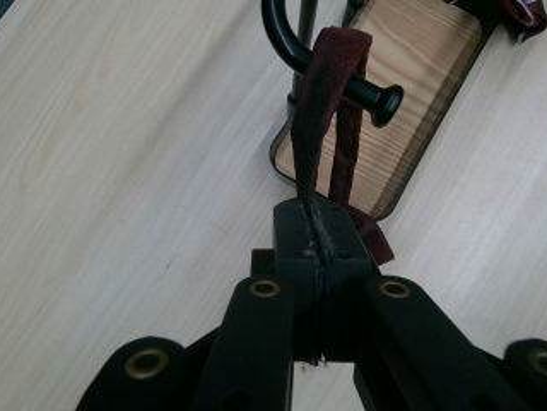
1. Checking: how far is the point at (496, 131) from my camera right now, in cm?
29.7 centimetres
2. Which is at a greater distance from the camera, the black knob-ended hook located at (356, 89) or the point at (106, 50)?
the point at (106, 50)
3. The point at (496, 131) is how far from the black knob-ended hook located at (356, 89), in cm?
26.6 centimetres
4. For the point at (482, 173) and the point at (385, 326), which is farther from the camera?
the point at (482, 173)
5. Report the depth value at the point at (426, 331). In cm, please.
6.1 centimetres
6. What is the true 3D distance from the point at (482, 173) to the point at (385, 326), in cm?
27.5 centimetres
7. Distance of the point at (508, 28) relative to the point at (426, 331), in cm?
34.4 centimetres
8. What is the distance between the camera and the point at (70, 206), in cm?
30.3 centimetres
